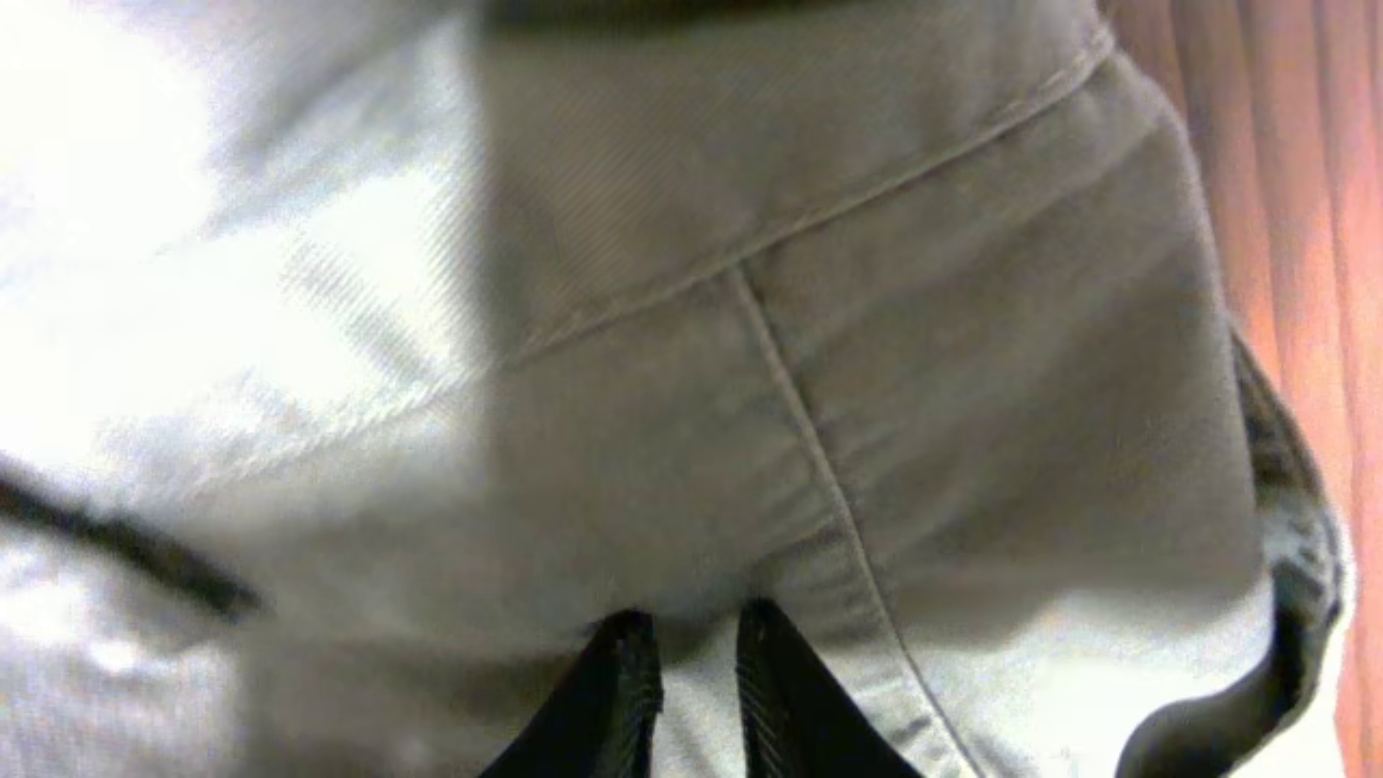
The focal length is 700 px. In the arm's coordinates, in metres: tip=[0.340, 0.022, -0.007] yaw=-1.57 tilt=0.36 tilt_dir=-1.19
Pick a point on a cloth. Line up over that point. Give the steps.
Cloth: at (541, 325)
Going straight down, the gripper lands at: (679, 618)
Error right in the image ~ -0.016 m
Error up in the image ~ 0.042 m
Image right, in the arm's axes = (cos(yaw), sin(yaw)) = (cos(-1.57), sin(-1.57)) = (0.001, -1.000)
Image up, in the arm's axes = (-sin(yaw), cos(yaw)) = (1.000, 0.001)
Move = error right * image right + error up * image up = -0.016 * (0.001, -1.000) + 0.042 * (1.000, 0.001) = (0.042, 0.016) m
Goal = tip + move = (0.340, 0.022) + (0.042, 0.016) = (0.382, 0.038) m
Length of the move = sqrt(0.042**2 + 0.016**2) = 0.045 m
Lined up to begin with (within 0.02 m)? 0.045 >= 0.02, so no
